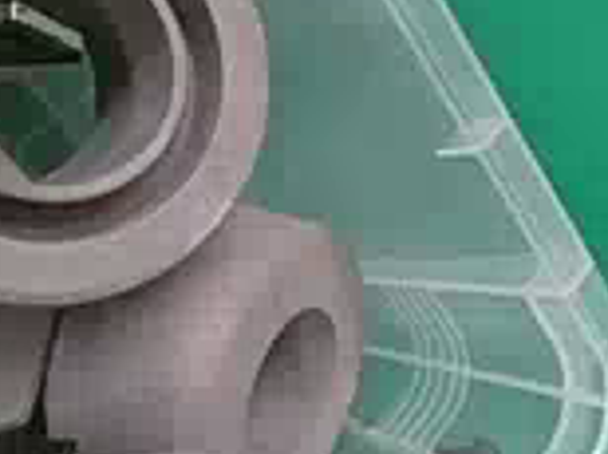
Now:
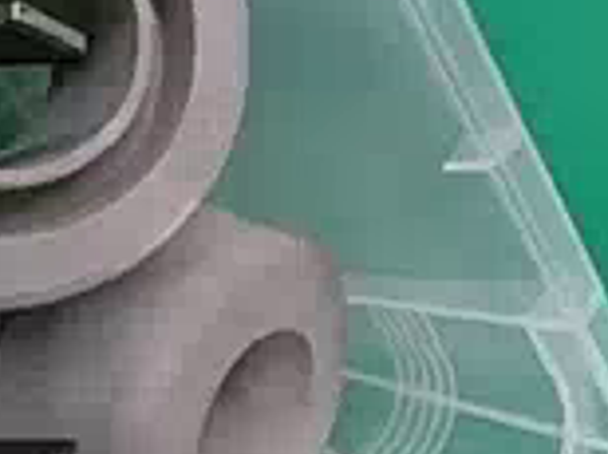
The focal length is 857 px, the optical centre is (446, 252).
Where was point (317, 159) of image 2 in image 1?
[330, 154]
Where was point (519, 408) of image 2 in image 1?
[521, 372]
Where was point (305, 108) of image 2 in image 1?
[316, 108]
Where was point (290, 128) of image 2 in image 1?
[303, 127]
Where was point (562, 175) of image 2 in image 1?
[572, 159]
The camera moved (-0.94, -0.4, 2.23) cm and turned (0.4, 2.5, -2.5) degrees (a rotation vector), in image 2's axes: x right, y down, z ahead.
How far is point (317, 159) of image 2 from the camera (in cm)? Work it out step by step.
Same point in image 1: (330, 154)
Lens distortion: small
Without the rotation = (330, 154) rotated by (-0.4, -2.5, 2.5) degrees = (296, 154)
Disparity in x = 296 - 317 = -21 px
Pixels from centre = 296 - 446 = -150 px
Depth = (focal length * move right - pixels from centre * move ahead) / disparity = (857 * (-0.94) - (-150) * 2.23) / (-21) = (-805.58 - (-334.5)) / (-21) = -471.08 / (-21) = 22.4 cm
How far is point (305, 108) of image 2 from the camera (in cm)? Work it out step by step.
Same point in image 1: (316, 108)
Lens distortion: small
Without the rotation = (316, 108) rotated by (-0.4, -2.5, 2.5) degrees = (284, 107)
Disparity in x = 284 - 305 = -21 px
Pixels from centre = 284 - 446 = -162 px
Depth = (focal length * move right - pixels from centre * move ahead) / disparity = (857 * (-0.94) - (-162) * 2.23) / (-21) = (-805.58 - (-361.26)) / (-21) = -444.32 / (-21) = 21.2 cm
